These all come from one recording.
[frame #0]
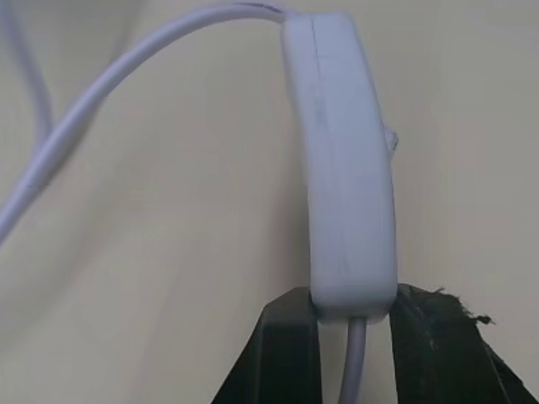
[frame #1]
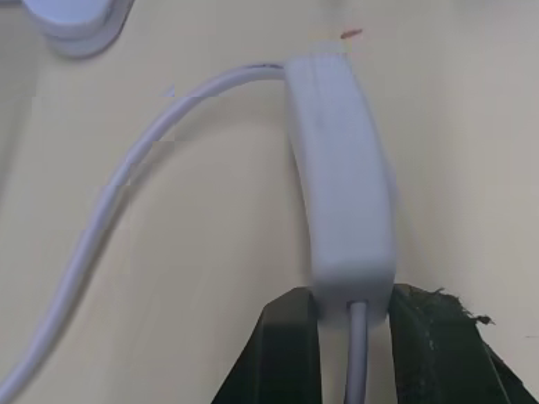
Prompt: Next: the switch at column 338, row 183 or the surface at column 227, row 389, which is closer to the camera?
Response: surface at column 227, row 389

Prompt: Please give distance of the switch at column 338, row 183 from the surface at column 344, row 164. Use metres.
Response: 0.004

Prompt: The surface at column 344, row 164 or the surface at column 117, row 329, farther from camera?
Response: surface at column 117, row 329

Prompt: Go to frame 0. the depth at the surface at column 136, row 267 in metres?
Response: 0.169

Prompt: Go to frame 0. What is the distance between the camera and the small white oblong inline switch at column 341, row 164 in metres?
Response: 0.086

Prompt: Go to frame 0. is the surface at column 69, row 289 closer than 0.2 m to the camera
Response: yes

